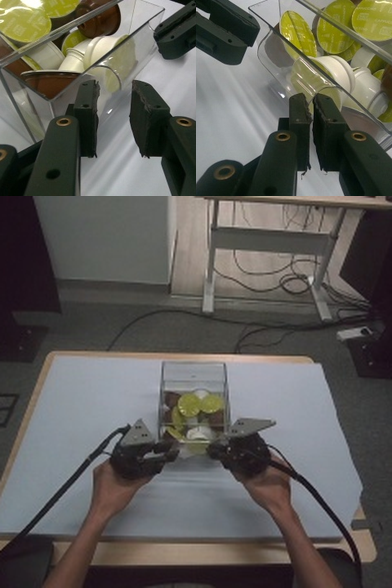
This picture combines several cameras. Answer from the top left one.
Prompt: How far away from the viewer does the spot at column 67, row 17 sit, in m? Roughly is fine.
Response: 0.18 m

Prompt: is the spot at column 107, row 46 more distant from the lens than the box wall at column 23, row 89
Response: yes

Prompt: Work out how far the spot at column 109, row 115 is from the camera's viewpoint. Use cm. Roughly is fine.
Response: 21 cm

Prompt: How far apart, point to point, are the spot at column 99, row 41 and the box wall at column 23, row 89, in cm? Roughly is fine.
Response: 9 cm

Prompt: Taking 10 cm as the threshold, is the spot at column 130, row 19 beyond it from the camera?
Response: yes

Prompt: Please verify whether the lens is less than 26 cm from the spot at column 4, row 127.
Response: yes

